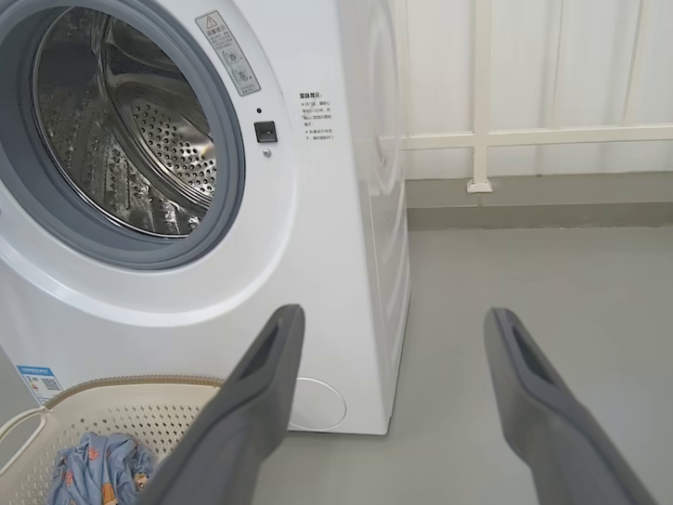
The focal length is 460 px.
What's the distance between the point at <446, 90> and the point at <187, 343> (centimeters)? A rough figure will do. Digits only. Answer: 94
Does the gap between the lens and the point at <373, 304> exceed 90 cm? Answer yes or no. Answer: no
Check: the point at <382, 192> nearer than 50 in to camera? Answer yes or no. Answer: yes
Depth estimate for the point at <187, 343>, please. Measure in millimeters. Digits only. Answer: 639
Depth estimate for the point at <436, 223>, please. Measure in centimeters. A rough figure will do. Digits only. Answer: 127
